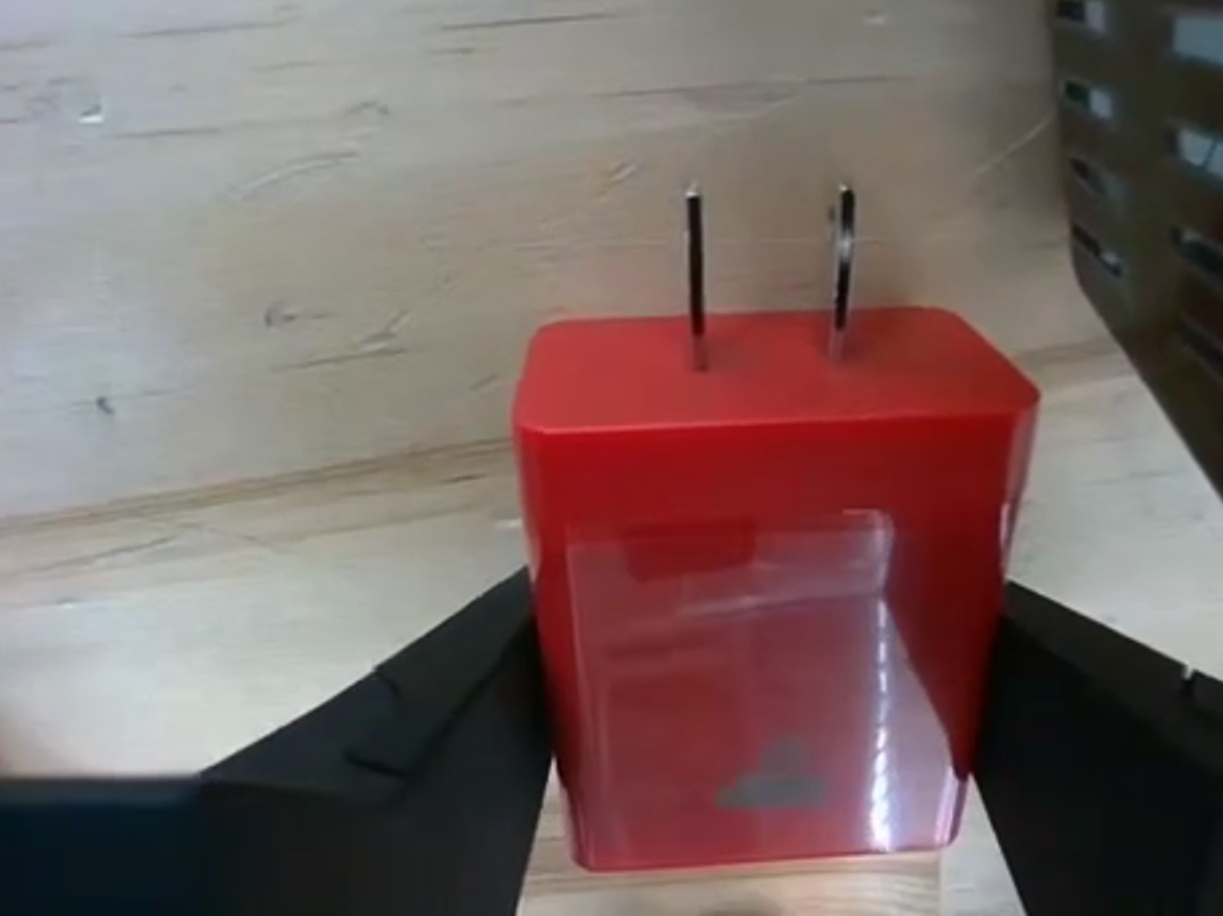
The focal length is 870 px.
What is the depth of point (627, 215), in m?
0.088
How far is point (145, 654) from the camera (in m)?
0.109
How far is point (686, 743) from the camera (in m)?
0.087
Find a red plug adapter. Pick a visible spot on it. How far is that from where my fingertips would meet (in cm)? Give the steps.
Where the fingertips would meet: at (759, 593), depth ~ 11.0 cm
Red plug adapter: at (766, 582), depth ~ 7.9 cm
Forward = object depth - fingertip depth = 7.9 - 11.0 = -3.1 cm
Right of the fingertips ~ -0.2 cm
Down from the fingertips ~ -0.6 cm
Total distance = sqrt(forward**2 + right**2 + down**2) = sqrt((-3.1)**2 + (-0.2)**2 + (-0.6)**2) = 3.2 cm
